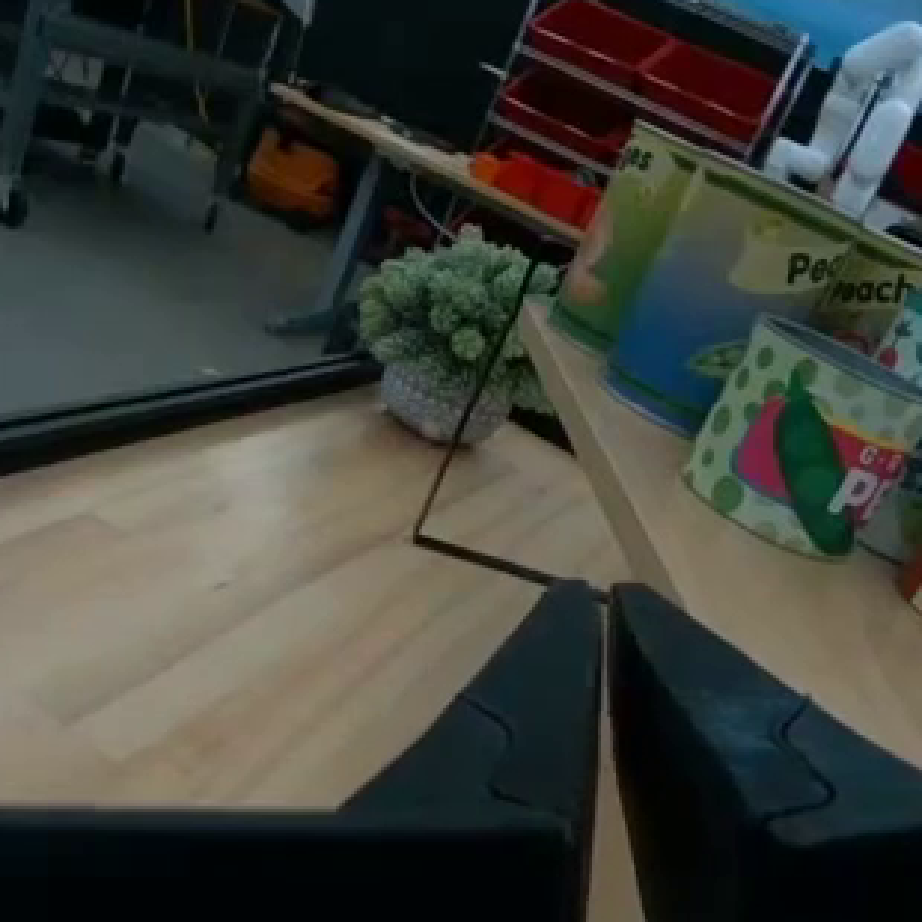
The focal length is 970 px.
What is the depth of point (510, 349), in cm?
62.6
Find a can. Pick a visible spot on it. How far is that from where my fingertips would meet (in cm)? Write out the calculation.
Where the fingertips would meet: pixel (619, 639), depth ≈ 11.0 cm
Can: pixel (816, 420), depth ≈ 28.6 cm
Forward = object depth - fingertip depth = 28.6 - 11.0 = 17.6 cm
Right of the fingertips ≈ 7.5 cm
Down from the fingertips ≈ -3.4 cm
Distance = sqrt(forward^2 + right^2 + down^2) = sqrt(17.6^2 + 7.5^2 + (-3.4)^2) = 19.4 cm
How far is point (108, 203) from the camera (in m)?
4.320
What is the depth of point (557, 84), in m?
4.614
